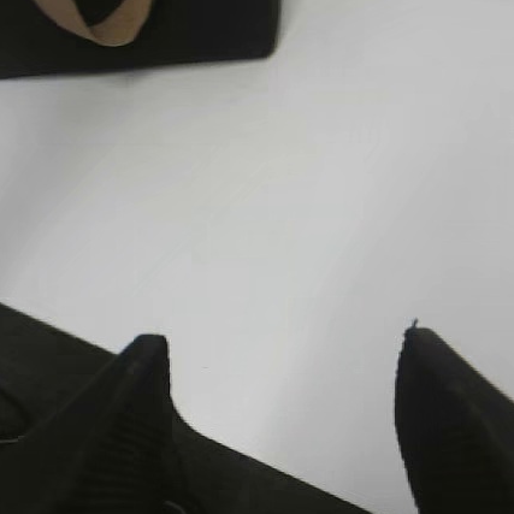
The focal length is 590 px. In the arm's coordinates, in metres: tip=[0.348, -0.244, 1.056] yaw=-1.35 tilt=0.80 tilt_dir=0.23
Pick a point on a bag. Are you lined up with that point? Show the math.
Bag: pixel (120, 30)
Where the gripper would land if lowered straight down: (282, 453)
Error right in the picture ≈ -0.114 m
Error up in the picture ≈ 0.294 m
Picture right, in the arm's axes = (cos(yaw), sin(yaw)) = (cos(-1.35), sin(-1.35)) = (0.219, -0.976)
Picture up, in the arm's axes = (-sin(yaw), cos(yaw)) = (0.976, 0.219)
Move = error right · picture right + error up · picture up = -0.114 · (0.219, -0.976) + 0.294 · (0.976, 0.219) = (0.262, 0.176) m
Target = tip + move = (0.348, -0.244) + (0.262, 0.176) = (0.610, -0.068) m
Length of the move = √(0.262² + 0.176²) = 0.316 m
Lined up (within 0.02 m)? 0.316 ≥ 0.02, so no
